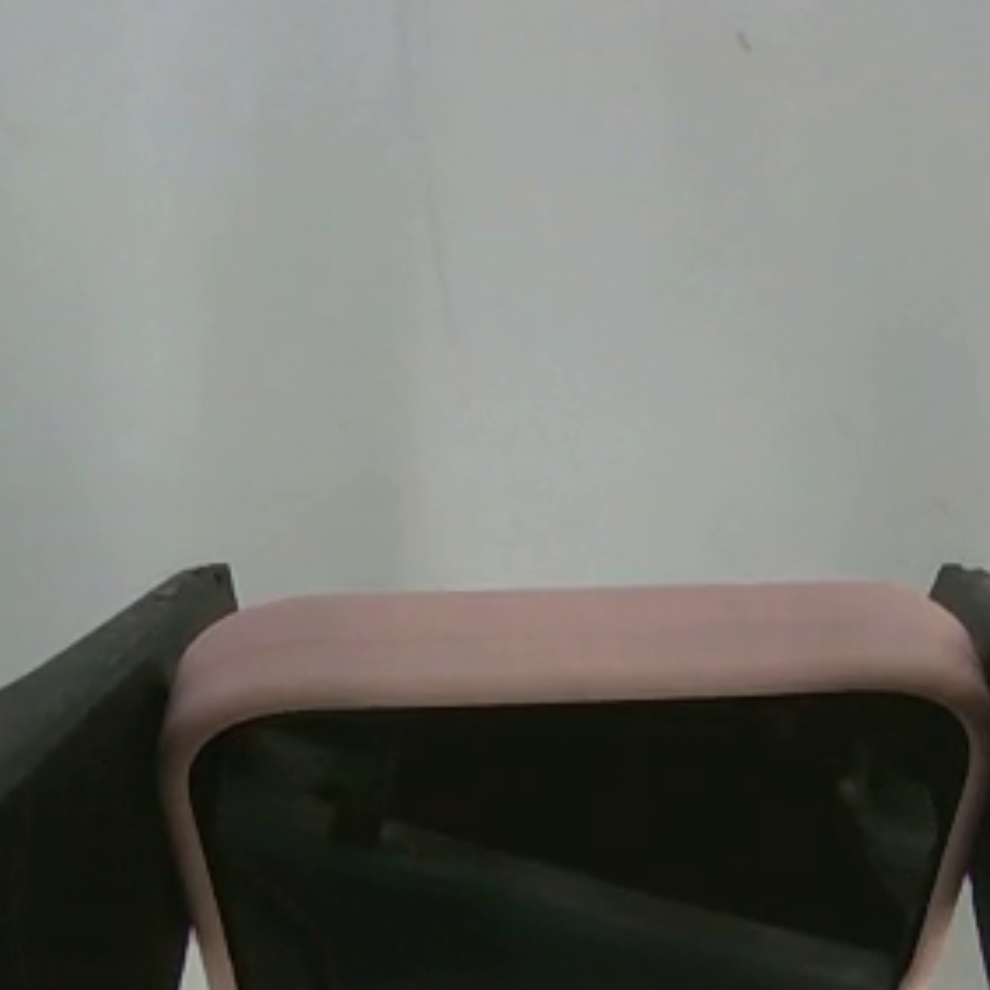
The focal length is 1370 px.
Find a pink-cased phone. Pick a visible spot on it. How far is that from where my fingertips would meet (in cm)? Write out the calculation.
Where the fingertips would meet: pixel (586, 576), depth ≈ 14.9 cm
Pink-cased phone: pixel (788, 666), depth ≈ 11.4 cm
Ahead = object depth − fingertip depth = 11.4 − 14.9 = -3.5 cm
Right of the fingertips ≈ 1.7 cm
Down from the fingertips ≈ 0.3 cm
Straight-line distance = √(ahead² + right² + down²) = √((-3.5)² + 1.7² + 0.3²) = 3.9 cm
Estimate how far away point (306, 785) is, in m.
0.118
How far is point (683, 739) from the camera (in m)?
0.117
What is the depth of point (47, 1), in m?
0.404
